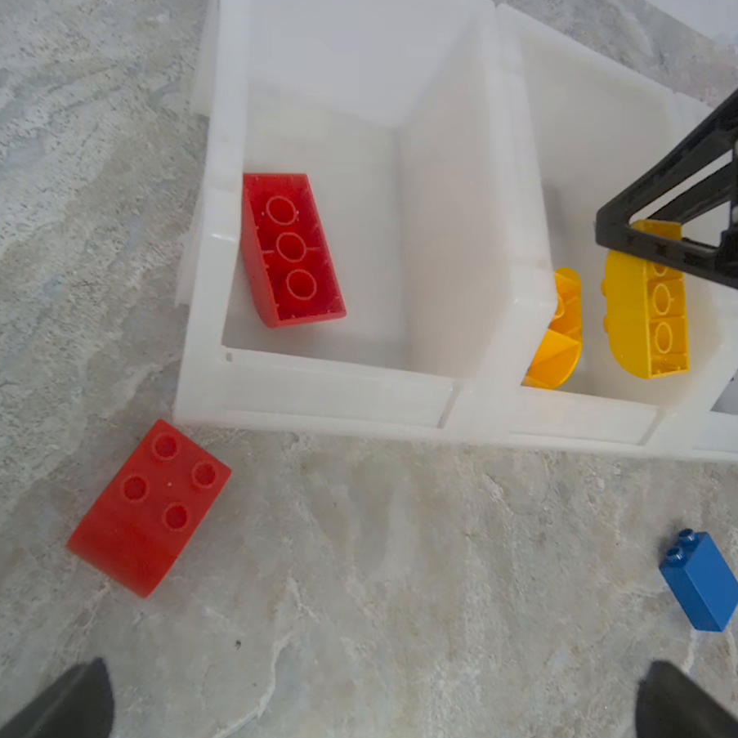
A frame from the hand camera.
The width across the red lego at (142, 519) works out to 1.2 inches.
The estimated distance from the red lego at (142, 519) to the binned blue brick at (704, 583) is 11.2 inches.
